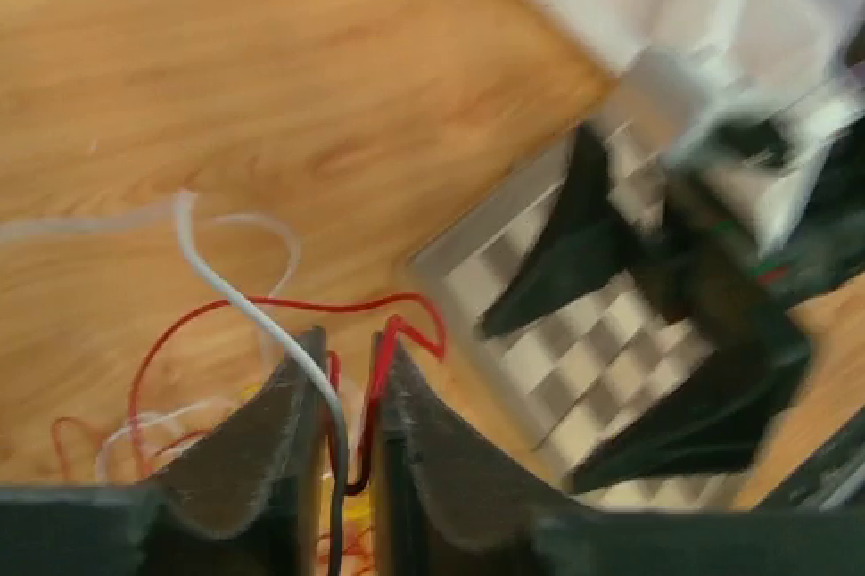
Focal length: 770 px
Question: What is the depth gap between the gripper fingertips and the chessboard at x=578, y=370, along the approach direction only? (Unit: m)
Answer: About 0.186 m.

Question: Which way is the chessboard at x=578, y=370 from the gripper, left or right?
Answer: Right.

